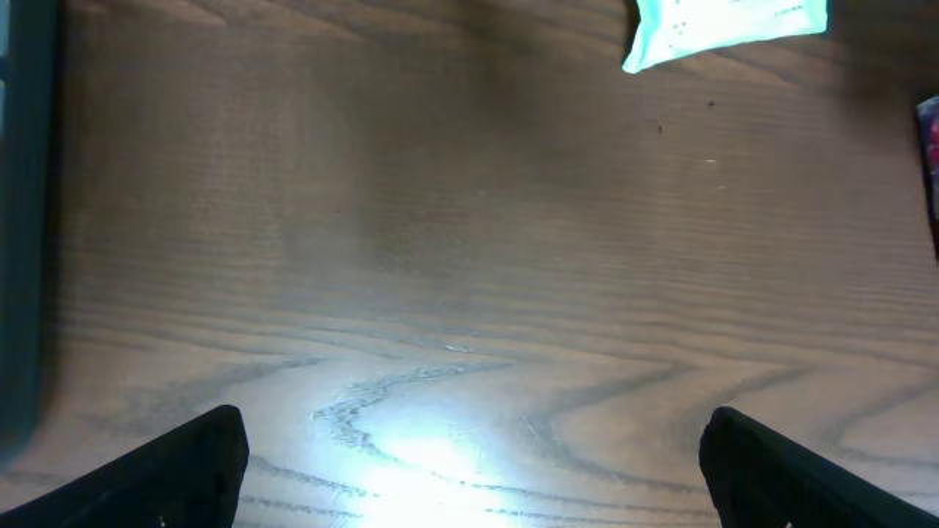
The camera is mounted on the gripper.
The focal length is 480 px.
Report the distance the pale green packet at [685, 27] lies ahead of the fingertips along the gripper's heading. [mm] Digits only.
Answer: 254
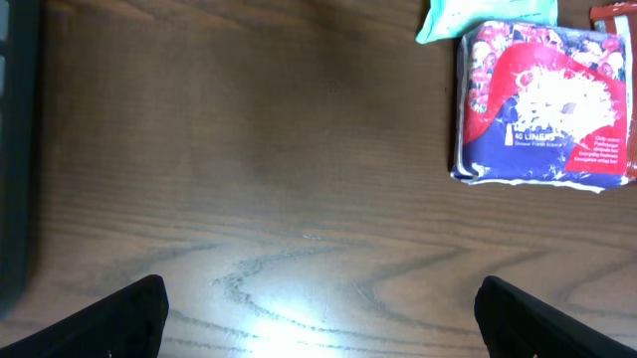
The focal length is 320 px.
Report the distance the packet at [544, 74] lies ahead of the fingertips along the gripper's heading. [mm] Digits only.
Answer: 180
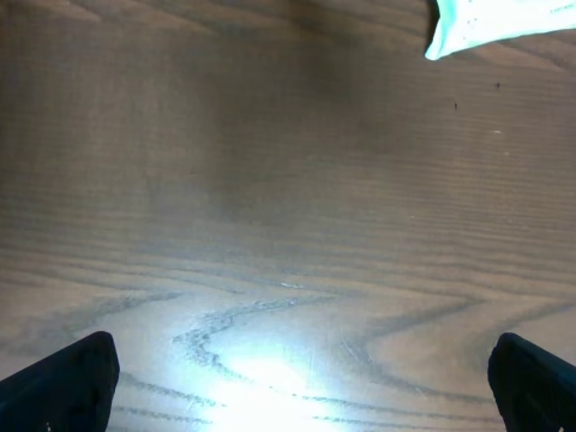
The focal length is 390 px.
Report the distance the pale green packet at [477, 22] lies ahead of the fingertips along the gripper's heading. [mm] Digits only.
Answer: 254
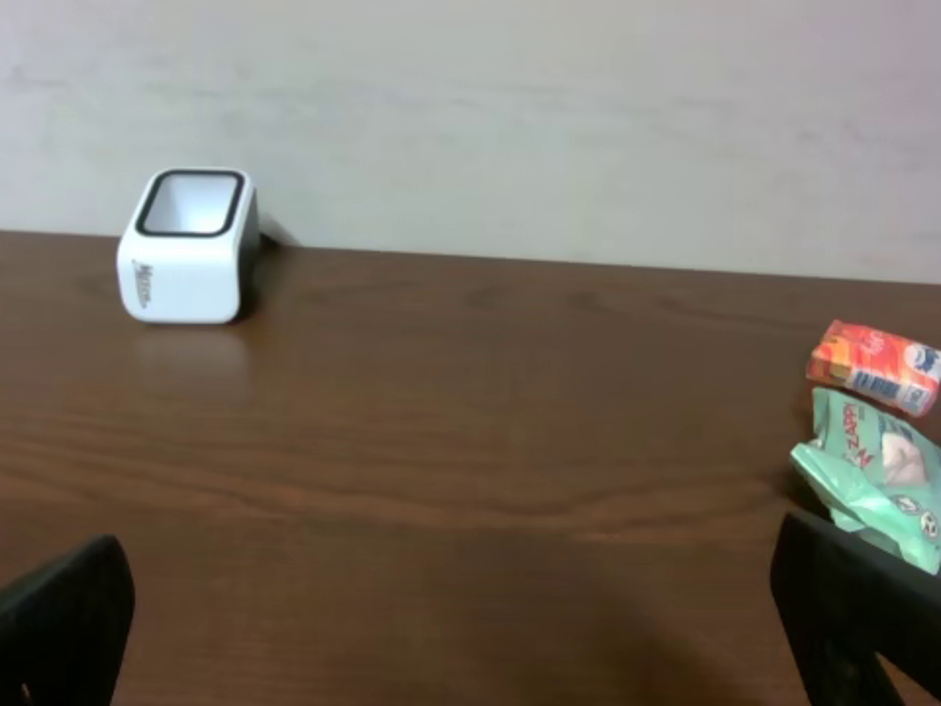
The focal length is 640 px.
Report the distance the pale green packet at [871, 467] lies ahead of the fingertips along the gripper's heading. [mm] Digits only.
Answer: 209
